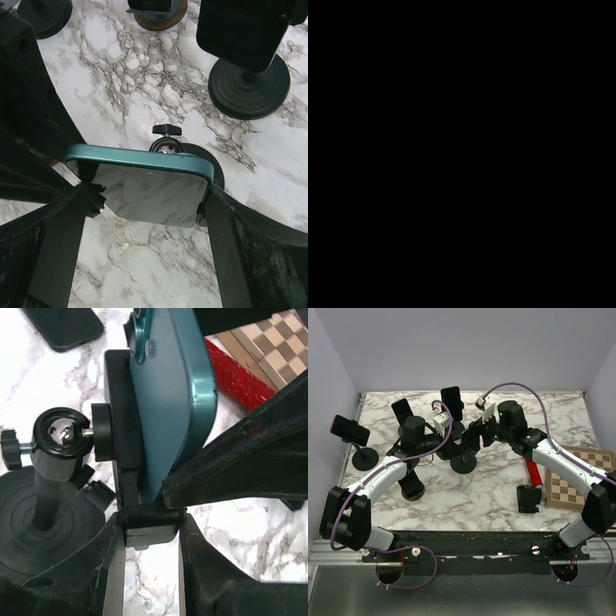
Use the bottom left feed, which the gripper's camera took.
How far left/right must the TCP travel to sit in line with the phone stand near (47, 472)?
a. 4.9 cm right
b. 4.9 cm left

b.

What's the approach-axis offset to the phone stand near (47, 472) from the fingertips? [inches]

0.7 in

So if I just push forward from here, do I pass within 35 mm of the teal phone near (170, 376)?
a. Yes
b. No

b.

